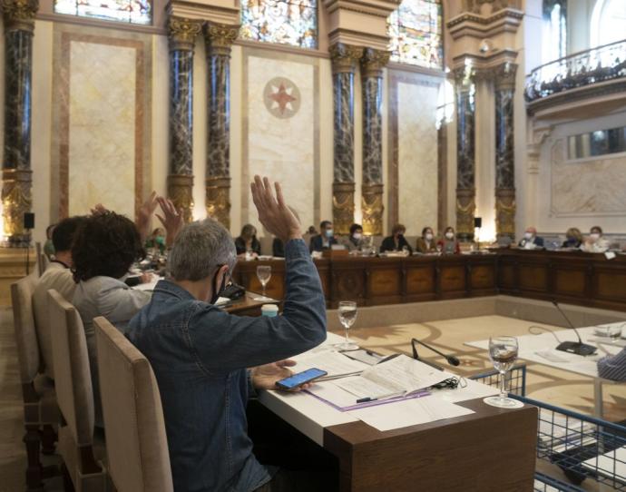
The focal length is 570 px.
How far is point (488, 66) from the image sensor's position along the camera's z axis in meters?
14.5

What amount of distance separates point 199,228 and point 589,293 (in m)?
7.79

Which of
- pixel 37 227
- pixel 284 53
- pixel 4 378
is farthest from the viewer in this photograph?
pixel 284 53

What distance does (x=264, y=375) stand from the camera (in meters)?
1.95

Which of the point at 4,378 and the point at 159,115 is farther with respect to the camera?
the point at 159,115

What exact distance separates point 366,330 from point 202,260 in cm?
651

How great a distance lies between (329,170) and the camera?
42.5ft

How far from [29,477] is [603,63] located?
42.9ft

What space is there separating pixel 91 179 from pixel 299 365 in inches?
387

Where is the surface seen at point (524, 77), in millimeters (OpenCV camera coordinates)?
(5185, -4119, 14055)

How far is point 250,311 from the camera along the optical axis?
12.5 feet

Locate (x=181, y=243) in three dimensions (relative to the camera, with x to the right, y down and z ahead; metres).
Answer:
(-0.40, -0.01, 1.75)

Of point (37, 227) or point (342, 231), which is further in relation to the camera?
point (342, 231)

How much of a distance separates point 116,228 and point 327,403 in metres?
1.46

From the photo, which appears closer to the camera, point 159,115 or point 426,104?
point 159,115

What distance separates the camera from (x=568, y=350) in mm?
3326

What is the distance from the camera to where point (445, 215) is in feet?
47.3

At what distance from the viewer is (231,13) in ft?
37.5

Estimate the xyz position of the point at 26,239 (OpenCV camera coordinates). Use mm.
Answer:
(-5094, -121, 10219)

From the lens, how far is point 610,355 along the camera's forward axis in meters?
3.06

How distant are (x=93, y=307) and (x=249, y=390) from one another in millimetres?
1011

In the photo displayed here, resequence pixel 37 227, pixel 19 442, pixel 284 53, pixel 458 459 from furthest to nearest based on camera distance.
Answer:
pixel 284 53 > pixel 37 227 > pixel 19 442 > pixel 458 459

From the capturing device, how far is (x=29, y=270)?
9.21 metres
